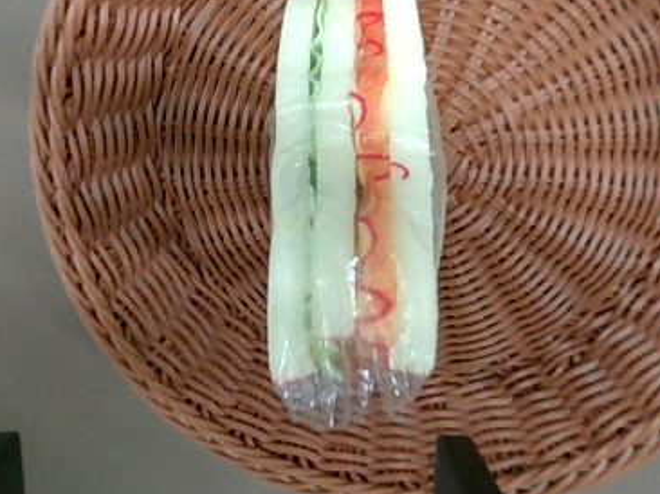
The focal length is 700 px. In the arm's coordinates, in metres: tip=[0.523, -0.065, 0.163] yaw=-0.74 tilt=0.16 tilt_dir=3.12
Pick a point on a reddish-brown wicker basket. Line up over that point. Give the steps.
Reddish-brown wicker basket: at (605, 137)
Going straight down, the gripper lands at: (257, 370)
Gap right in the picture ≈ 0.123 m
Gap up in the picture ≈ 0.050 m
Picture right, in the arm's axes = (cos(yaw), sin(yaw)) = (cos(-0.74), sin(-0.74)) = (0.738, -0.674)
Picture up, in the arm's axes = (-sin(yaw), cos(yaw)) = (0.674, 0.738)
Move = gap right * picture right + gap up * picture up = 0.123 * (0.738, -0.674) + 0.050 * (0.674, 0.738) = (0.124, -0.046) m
New position = tip + move = (0.523, -0.065) + (0.124, -0.046) = (0.647, -0.111) m
Distance to move = sqrt(0.124^2 + (-0.046)^2) = 0.132 m
Lined up already (within 0.02 m)? 0.132 >= 0.02, so no
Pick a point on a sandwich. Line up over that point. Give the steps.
Sandwich: at (354, 193)
Going straight down, the gripper lands at: (257, 370)
Gap right in the picture ≈ 0.025 m
Gap up in the picture ≈ 0.045 m
Picture right, in the arm's axes = (cos(yaw), sin(yaw)) = (cos(-0.74), sin(-0.74)) = (0.738, -0.674)
Picture up, in the arm's axes = (-sin(yaw), cos(yaw)) = (0.674, 0.738)
Move = gap right * picture right + gap up * picture up = 0.025 * (0.738, -0.674) + 0.045 * (0.674, 0.738) = (0.049, 0.016) m
New position = tip + move = (0.523, -0.065) + (0.049, 0.016) = (0.572, -0.049) m
Distance to move = sqrt(0.049^2 + 0.016^2) = 0.052 m
Lined up already (within 0.02 m)? 0.052 >= 0.02, so no
